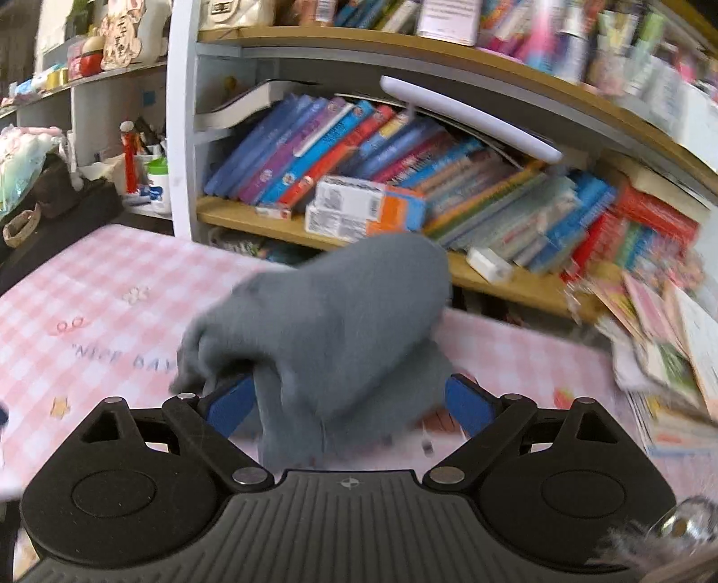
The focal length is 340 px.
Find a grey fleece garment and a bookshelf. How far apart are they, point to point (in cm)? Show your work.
Grey fleece garment: pixel (335, 332), depth ≈ 19.7 cm
Bookshelf: pixel (532, 290), depth ≈ 43.3 cm
Difference in the image plane ≈ 27.6 cm
Depth difference = 43.3 - 19.7 = 23.6 cm
Distance = sqrt(difference in the image plane^2 + depth difference^2) = sqrt(27.6^2 + 23.6^2) = 36.3 cm
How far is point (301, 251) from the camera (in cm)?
53.5
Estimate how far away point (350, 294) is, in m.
0.222
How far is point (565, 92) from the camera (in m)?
0.266
